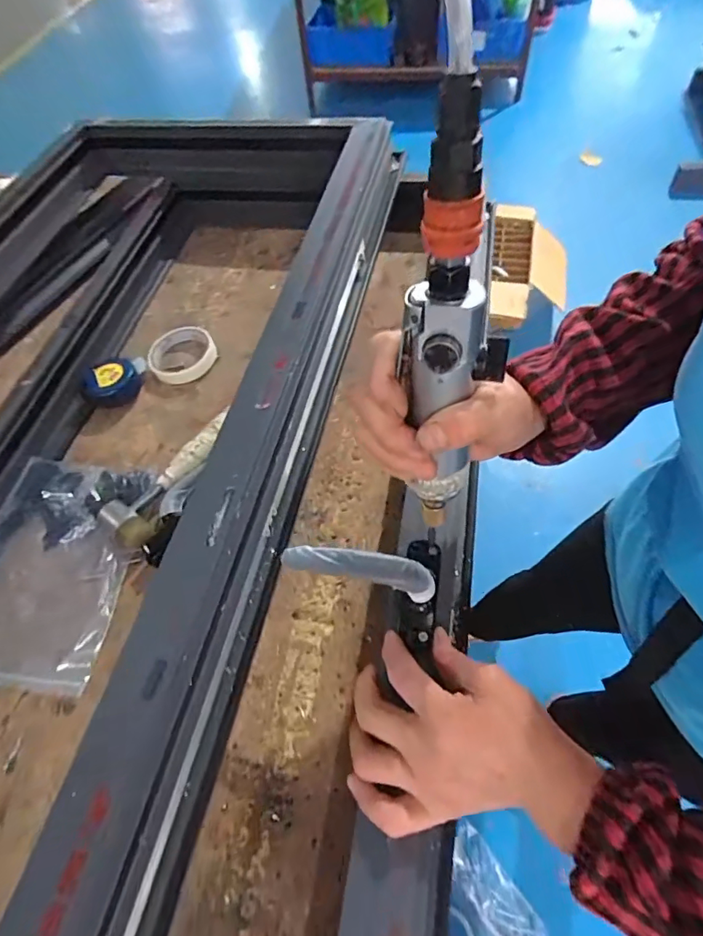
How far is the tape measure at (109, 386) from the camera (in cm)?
61.7
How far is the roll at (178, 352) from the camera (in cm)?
64.8
